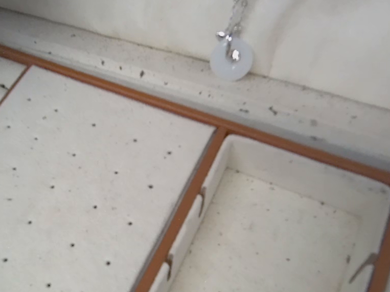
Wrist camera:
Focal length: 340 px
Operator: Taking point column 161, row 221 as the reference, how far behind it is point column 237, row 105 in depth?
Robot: 22 millimetres.
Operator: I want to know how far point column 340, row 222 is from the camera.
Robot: 134 millimetres.
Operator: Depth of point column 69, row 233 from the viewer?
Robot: 115 millimetres.
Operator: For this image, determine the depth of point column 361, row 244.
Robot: 126 millimetres.
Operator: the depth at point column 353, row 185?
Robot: 131 millimetres.
